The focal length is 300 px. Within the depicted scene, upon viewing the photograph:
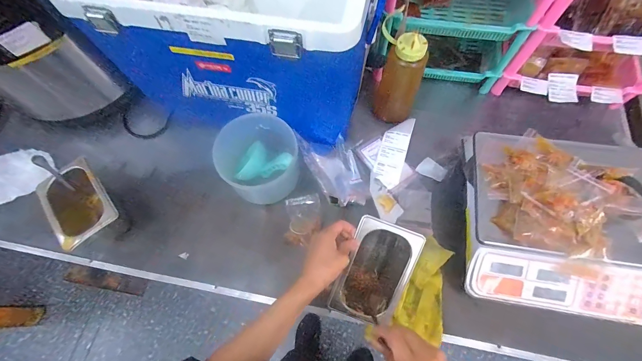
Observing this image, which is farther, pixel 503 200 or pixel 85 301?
pixel 85 301

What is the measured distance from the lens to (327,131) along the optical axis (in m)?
0.64

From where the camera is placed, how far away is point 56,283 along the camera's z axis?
1.27 m

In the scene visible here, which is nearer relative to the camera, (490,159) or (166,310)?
(490,159)

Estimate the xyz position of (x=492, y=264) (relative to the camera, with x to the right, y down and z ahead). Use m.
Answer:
(0.305, 0.149, 0.535)

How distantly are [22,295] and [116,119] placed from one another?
1035 millimetres

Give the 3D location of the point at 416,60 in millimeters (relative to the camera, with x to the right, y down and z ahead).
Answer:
(175, -218, 549)

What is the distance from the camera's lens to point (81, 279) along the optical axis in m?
1.30

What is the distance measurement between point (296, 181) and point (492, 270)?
0.41m

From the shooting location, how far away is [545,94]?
66.3 cm

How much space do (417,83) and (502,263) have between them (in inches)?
14.74

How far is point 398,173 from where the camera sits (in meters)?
0.68

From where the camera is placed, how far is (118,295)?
4.143 ft

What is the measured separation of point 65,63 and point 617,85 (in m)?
1.19

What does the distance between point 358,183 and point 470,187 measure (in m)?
0.22

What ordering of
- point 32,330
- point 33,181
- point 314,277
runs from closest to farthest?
point 314,277 < point 33,181 < point 32,330

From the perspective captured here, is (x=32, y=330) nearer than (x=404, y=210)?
No

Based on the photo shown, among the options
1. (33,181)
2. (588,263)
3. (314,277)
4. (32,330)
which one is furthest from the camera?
(32,330)

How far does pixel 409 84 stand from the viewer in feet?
1.94

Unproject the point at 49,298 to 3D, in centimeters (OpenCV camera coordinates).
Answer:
(-109.9, 47.6, 121.5)

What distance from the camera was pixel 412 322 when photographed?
22.31 inches

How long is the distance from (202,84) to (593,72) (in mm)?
855

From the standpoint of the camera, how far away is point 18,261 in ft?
3.81
